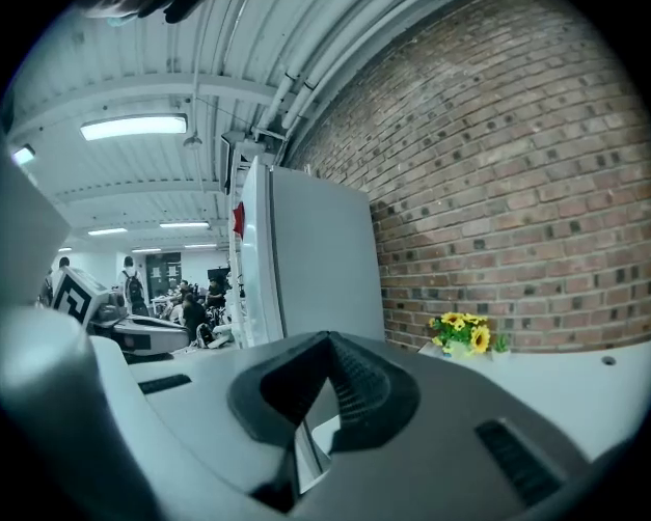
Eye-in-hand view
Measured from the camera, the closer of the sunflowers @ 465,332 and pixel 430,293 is the sunflowers @ 465,332.
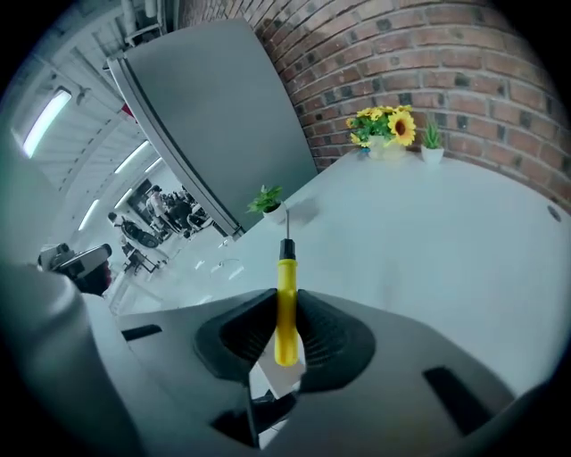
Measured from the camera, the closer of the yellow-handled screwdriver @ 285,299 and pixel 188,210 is the yellow-handled screwdriver @ 285,299.
